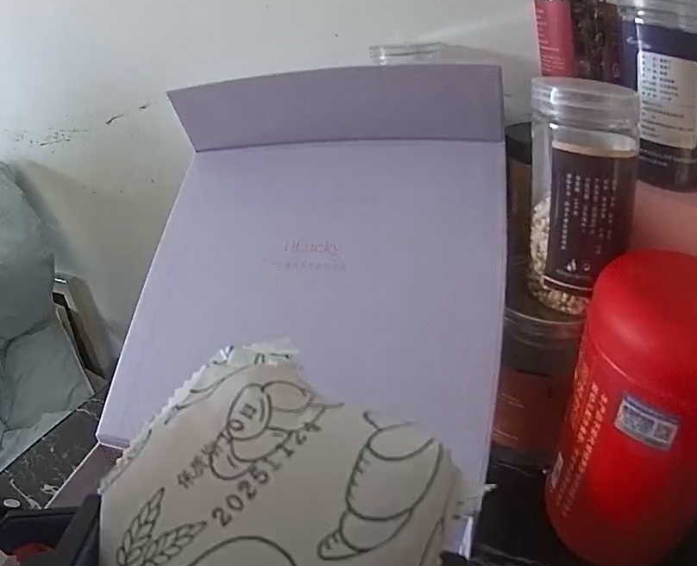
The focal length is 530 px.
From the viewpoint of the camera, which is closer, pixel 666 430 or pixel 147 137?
pixel 666 430

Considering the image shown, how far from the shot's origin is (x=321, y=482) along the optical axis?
82 millimetres

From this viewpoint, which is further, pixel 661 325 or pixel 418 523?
pixel 661 325

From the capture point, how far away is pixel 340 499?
0.080 meters

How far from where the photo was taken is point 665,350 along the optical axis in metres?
0.190

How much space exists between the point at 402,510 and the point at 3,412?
2.815ft

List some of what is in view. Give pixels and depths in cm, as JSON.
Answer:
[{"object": "red canister", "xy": [655, 424], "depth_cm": 19.6}]

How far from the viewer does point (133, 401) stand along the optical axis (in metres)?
0.290

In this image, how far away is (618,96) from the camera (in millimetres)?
227

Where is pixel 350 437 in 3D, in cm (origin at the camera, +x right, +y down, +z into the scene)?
(0.1, 2.6, 8.8)

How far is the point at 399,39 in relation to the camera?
41.6cm

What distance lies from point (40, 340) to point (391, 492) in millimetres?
908

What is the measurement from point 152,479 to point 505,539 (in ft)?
0.829

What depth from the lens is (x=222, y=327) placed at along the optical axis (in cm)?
30.2

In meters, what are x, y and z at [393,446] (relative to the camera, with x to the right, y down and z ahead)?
(0.008, 0.027, 0.086)

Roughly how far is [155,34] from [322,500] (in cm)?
58.6

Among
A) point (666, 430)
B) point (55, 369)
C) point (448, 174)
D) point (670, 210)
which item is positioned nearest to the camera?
point (666, 430)

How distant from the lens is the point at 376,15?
41.5 centimetres
